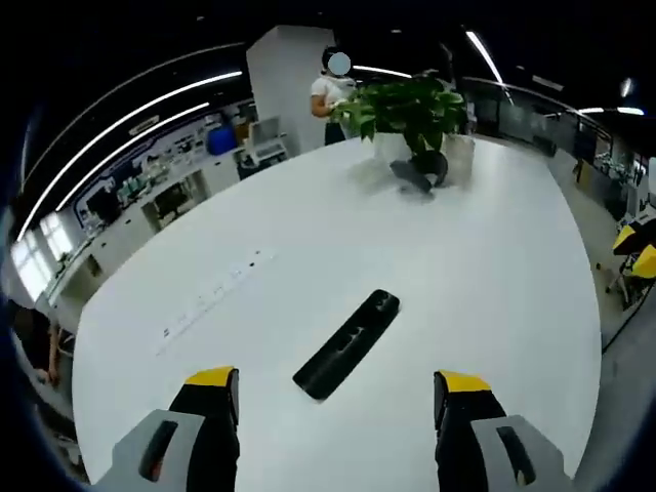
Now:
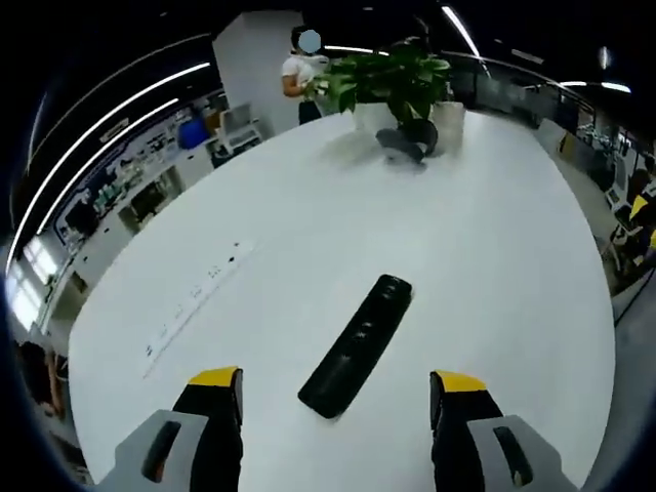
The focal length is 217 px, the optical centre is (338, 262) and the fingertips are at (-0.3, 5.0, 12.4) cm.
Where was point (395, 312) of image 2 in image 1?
[383, 320]
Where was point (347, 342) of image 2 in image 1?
[340, 340]
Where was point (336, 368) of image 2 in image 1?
[329, 358]
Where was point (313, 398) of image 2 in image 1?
[305, 381]
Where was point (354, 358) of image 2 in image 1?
[345, 353]
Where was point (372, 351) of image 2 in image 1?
[360, 348]
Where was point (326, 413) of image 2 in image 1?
[315, 394]
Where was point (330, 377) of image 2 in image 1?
[323, 365]
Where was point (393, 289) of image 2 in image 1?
[384, 302]
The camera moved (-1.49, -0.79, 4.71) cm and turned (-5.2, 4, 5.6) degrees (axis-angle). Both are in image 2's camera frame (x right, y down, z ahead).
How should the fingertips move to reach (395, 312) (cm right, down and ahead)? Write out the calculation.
In image 1: (383, 320)
Lens distortion: small
Without the rotation = (383, 320) rotated by (5.2, -4, -5.6) degrees = (371, 295)
Parallax in x = 371 - 395 = -24 px
Pixels from centre = 371 - 338 = 33 px
Depth = (focal length · move right - pixels from centre · move ahead) / parallax = (217 · (-1.49) - 33 · 4.71) / (-24) = (-323.33 - 155.43) / (-24) = -478.76 / (-24) = 19.9 cm
Right of the camera ≈ 5.4 cm
Down from the camera ≈ 4.8 cm
From the fingertips = (right, down, depth) - fingertips = (5.4, 4.8, 19.9) - (-0.3, 5.0, 12.4) = (5.7, -0.2, 7.5) cm
If I closed now, would that point be between the fingertips? no
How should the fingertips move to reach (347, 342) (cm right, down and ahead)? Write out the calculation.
In image 1: (340, 340)
Lens distortion: small
Without the rotation = (340, 340) rotated by (5.2, -4, -5.6) degrees = (331, 319)
Parallax in y = 319 - 342 = -23 px
Pixels from centre = 319 - 262 = 57 px
Depth = (focal length · move down - pixels from centre · move ahead) / parallax = (217 · (-0.79) - 57 · 4.71) / (-23) = (-171.43 - 268.47) / (-23) = -439.9 / (-23) = 19.1 cm
Right of the camera ≈ 0.9 cm
Down from the camera ≈ 7.4 cm
From the fingertips = (right, down, depth) - fingertips = (0.9, 7.4, 19.1) - (-0.3, 5.0, 12.4) = (1.2, 2.4, 6.7) cm
If I closed now, would that point be between the fingertips? no
